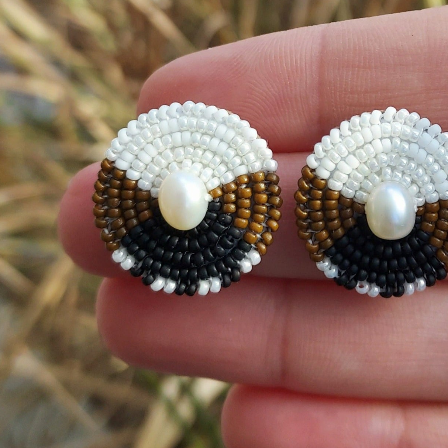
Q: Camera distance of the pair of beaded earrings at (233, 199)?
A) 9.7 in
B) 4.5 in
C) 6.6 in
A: B
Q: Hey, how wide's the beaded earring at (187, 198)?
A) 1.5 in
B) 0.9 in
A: B
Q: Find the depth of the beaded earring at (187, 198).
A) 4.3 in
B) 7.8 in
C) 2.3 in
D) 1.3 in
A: A
